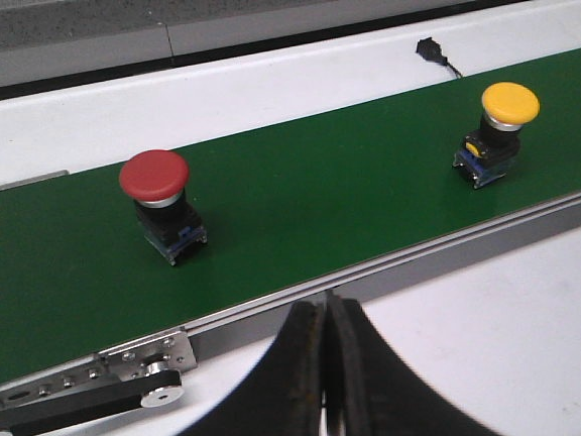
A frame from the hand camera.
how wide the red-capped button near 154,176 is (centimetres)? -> 3.7 cm.
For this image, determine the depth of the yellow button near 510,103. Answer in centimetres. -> 32.9 cm.
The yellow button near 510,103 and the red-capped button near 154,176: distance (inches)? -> 9.1 in.
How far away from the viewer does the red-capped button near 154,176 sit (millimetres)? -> 280 mm.
